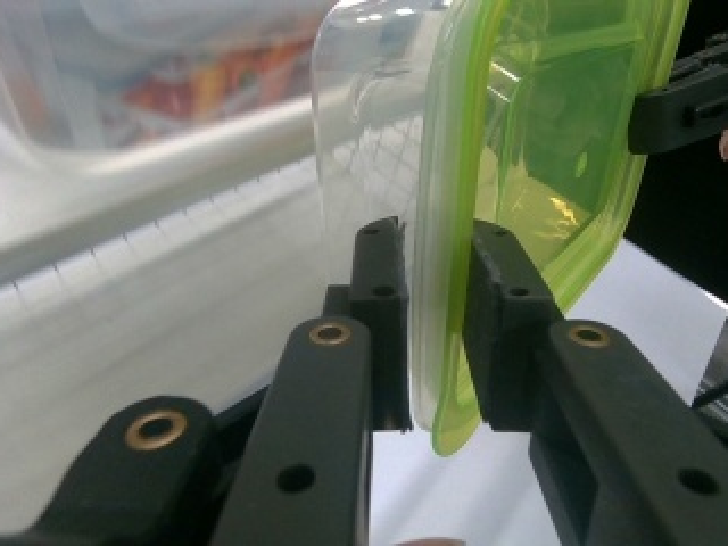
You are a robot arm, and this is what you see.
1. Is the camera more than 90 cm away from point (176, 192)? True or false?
false
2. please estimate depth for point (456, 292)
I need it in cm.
Close to 10.2 cm.
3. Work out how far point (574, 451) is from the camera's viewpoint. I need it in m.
0.070 m or so.
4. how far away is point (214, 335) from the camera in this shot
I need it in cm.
Close to 35.6 cm.
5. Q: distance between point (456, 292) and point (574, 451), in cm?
~4.1 cm
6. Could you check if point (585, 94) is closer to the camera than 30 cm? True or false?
true
